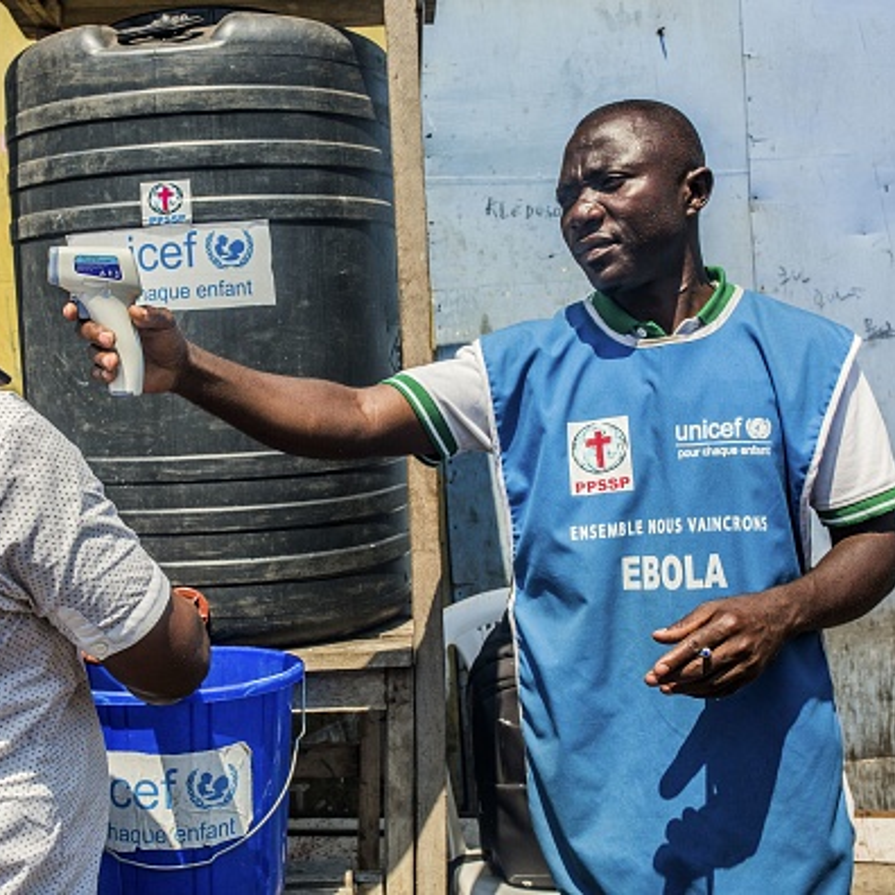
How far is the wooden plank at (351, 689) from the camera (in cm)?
309.4
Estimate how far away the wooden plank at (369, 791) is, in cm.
338.9
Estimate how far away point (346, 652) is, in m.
3.03
